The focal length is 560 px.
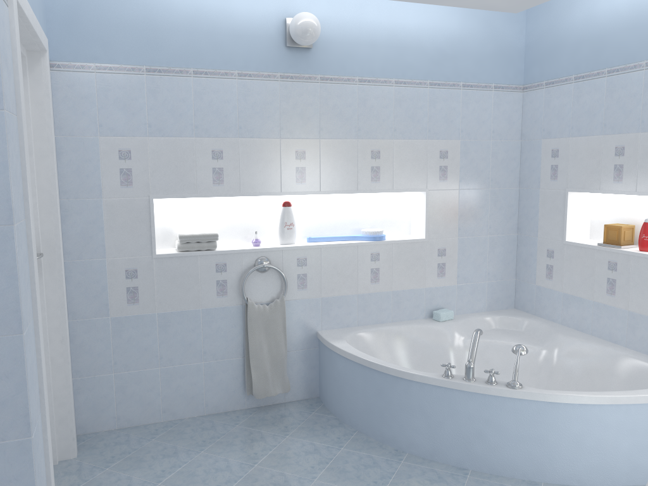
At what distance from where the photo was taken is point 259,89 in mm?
3292

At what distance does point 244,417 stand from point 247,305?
2.20 ft

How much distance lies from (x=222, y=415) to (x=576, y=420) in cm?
198

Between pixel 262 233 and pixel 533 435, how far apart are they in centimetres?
194

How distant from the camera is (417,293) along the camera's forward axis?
12.6 ft

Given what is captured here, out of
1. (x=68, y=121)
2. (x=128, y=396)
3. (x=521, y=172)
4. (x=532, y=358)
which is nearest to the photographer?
(x=68, y=121)

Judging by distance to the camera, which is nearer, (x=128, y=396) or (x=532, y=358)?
(x=128, y=396)

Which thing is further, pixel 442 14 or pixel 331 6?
pixel 442 14

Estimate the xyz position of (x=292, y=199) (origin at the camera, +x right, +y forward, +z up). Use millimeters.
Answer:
(-203, 3645, 282)

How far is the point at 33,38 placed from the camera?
238 centimetres

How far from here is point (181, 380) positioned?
3.35 m

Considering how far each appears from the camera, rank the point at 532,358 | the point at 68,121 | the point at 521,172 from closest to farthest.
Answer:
the point at 68,121 → the point at 532,358 → the point at 521,172

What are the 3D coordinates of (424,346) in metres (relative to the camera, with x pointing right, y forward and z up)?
(0.66, 3.69, -0.68)

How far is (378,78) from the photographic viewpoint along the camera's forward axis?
11.6ft

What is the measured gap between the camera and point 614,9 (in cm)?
319

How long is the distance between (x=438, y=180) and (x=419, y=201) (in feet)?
0.62

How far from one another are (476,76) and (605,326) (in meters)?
1.80

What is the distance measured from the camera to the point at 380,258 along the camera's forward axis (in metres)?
3.70

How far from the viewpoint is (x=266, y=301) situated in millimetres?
3467

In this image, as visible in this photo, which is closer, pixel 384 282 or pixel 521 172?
pixel 384 282

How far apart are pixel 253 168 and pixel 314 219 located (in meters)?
0.59

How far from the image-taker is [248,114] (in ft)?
10.8

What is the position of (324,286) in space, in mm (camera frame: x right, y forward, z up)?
(6, 3591, -277)
